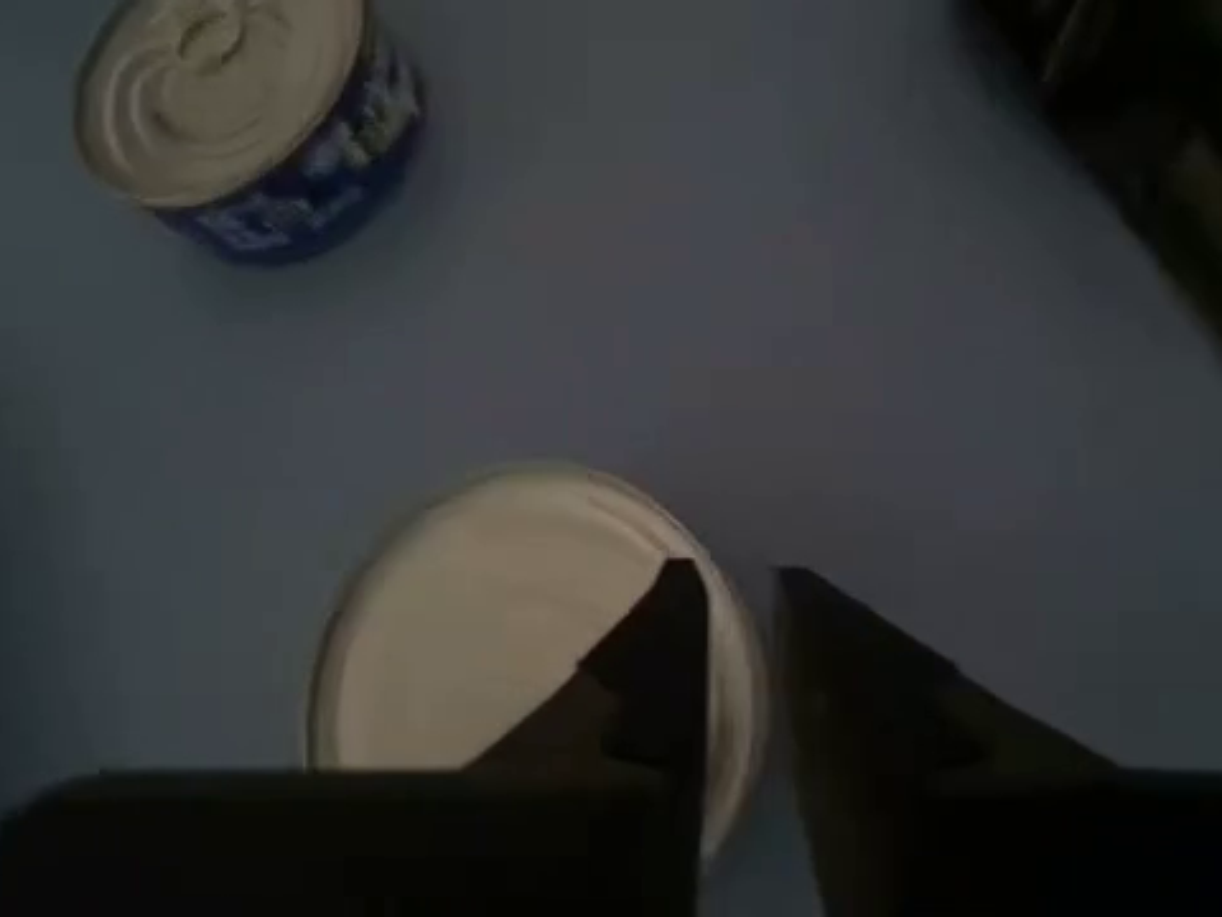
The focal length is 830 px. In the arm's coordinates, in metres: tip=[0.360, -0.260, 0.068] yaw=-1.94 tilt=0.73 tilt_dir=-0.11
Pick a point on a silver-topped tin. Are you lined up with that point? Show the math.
Silver-topped tin: at (227, 98)
Spot straight below the gripper: (798, 663)
Gap right in the picture ≈ -0.133 m
Gap up in the picture ≈ 0.141 m
Picture right, in the arm's axes = (cos(yaw), sin(yaw)) = (cos(-1.94), sin(-1.94)) = (-0.361, -0.933)
Picture up, in the arm's axes = (-sin(yaw), cos(yaw)) = (0.933, -0.361)
Move = gap right × picture right + gap up × picture up = -0.133 × (-0.361, -0.933) + 0.141 × (0.933, -0.361) = (0.180, 0.073) m
Goal = tip + move = (0.360, -0.260) + (0.180, 0.073) = (0.540, -0.187) m
Length of the move = √(0.180² + 0.073²) = 0.194 m
Lined up (within 0.02 m)? 0.194 ≥ 0.02, so no
